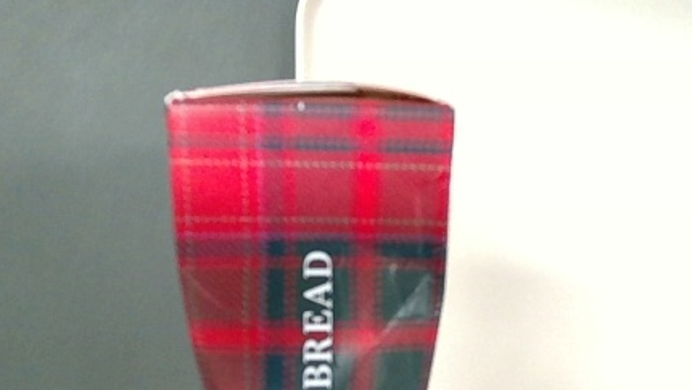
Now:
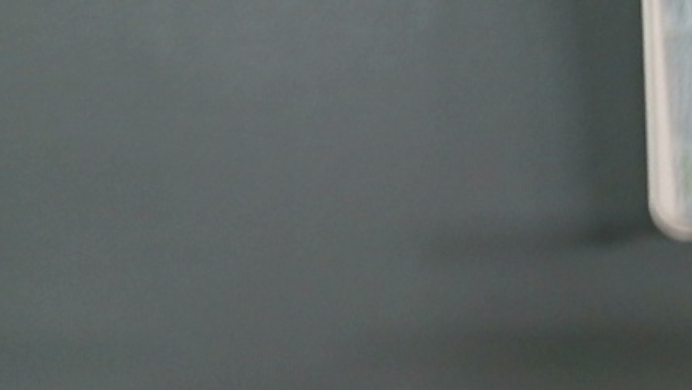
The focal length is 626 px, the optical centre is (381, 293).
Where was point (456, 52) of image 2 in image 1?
[15, 150]
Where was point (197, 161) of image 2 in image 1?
out of view
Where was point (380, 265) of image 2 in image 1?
out of view
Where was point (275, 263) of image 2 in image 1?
out of view
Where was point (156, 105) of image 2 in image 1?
out of view
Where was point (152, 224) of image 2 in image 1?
out of view
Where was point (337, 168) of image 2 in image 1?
out of view
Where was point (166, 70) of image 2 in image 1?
out of view
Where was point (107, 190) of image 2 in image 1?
out of view
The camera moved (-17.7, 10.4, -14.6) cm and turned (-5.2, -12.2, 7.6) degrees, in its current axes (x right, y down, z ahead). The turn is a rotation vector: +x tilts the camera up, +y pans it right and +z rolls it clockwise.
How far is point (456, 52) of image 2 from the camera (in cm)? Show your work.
Match in image 1: (15, 150)
Lens distortion: small
Corrected for the turn = (15, 150) rotated by (5.2, 12.2, -7.6) degrees = (153, 144)
Shift in x = 153 - 456 = -303 px
Pixels from centre = 153 - 381 = -228 px
Depth = (focal length * move right - pixels from centre * move ahead) / shift = (626 * (-17.7) - (-228) * (-14.6)) / (-303) = (-11080.2 - 3328.8) / (-303) = -14409 / (-303) = 47.6 cm
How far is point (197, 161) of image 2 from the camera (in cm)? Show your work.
Match in image 1: out of view, so can't triangulate
Depth by eye ~ 51.3 cm
